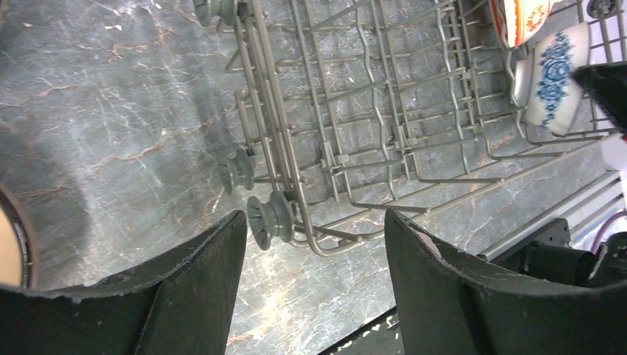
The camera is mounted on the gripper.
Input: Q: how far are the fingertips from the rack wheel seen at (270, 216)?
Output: 1.1 inches
